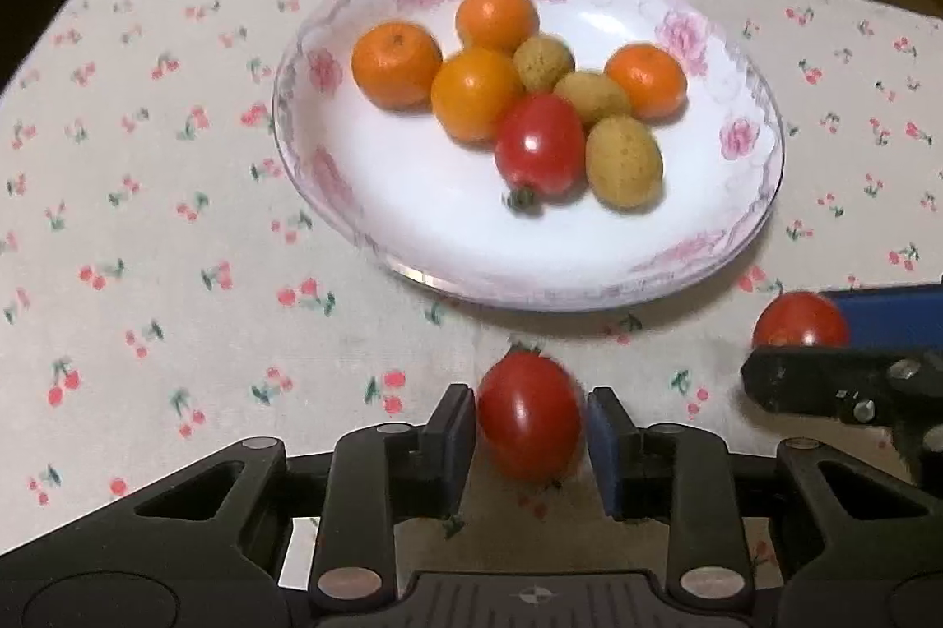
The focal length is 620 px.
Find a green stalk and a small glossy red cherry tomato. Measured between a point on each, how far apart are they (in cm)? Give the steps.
Green stalk: at (523, 199), depth ≈ 20.7 cm
Small glossy red cherry tomato: at (528, 424), depth ≈ 14.7 cm
Gap across the image ≈ 6.1 cm
Depth gap = 20.7 - 14.7 = 6.0 cm
Distance = √(gap across the image² + depth gap²) = √(6.1² + 6.0²) = 8.6 cm
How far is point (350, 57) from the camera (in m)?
0.230
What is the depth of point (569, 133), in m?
0.205
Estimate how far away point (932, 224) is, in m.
0.250
